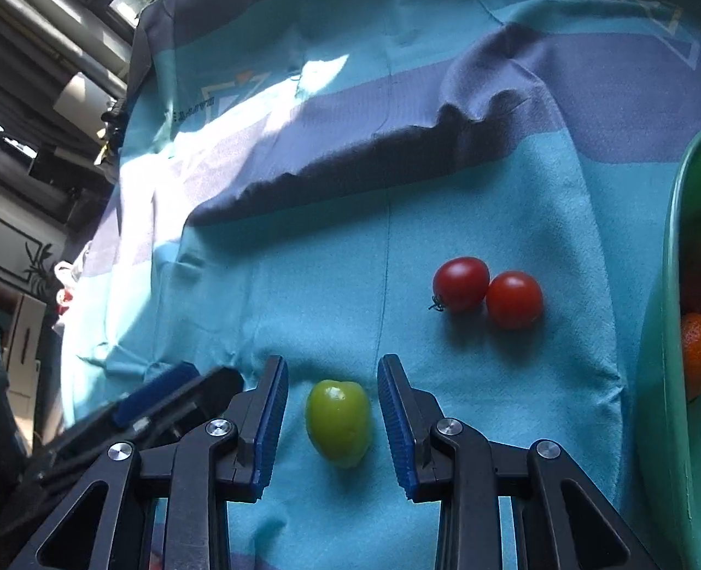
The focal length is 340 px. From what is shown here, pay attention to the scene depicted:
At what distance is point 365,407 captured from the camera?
0.148 meters

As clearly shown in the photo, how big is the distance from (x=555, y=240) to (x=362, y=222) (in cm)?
12.3

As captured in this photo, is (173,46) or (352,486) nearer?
(352,486)

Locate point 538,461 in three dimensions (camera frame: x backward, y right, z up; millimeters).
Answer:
(-62, 45, -42)

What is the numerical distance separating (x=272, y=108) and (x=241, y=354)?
27.4cm

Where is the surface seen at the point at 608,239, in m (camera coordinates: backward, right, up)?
(-0.137, 0.135, 0.023)

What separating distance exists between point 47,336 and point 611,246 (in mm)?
2291

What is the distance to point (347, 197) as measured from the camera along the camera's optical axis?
22.6 cm

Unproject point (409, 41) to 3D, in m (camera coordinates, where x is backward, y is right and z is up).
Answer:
(-0.280, 0.065, 0.251)

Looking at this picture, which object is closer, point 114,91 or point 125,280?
point 125,280

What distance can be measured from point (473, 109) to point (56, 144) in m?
1.444

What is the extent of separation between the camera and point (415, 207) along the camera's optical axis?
202mm

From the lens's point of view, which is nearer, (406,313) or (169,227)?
(406,313)

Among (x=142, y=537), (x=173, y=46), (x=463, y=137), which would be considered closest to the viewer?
(x=142, y=537)

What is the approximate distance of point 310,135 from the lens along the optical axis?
0.273m

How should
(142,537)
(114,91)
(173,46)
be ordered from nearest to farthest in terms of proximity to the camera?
(142,537)
(173,46)
(114,91)

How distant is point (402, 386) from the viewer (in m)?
0.099

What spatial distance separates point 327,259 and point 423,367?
9.6 centimetres

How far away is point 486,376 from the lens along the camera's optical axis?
14.9 centimetres

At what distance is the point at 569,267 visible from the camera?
4.87 inches

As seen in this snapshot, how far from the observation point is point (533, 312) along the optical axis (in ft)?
0.436

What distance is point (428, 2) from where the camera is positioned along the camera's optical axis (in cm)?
28.2

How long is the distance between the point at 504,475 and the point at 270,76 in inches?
18.50
